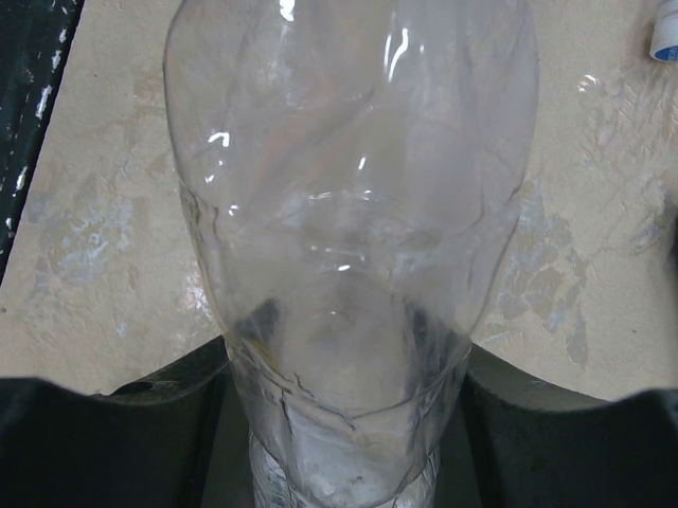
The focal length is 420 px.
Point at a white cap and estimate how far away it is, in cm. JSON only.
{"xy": [660, 41], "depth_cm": 21.8}
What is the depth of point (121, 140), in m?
0.23
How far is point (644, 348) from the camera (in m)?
0.25
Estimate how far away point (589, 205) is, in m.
0.24
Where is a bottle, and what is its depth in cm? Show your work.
Location: (352, 134)
Edges: (197, 254), (501, 254)
Span in pixels = 501 - 197 = 304 px
True span ≈ 17.5 cm
Distance from the camera = focal length × true span / span in pixels = 420 × 17.5 / 304 = 24.2 cm
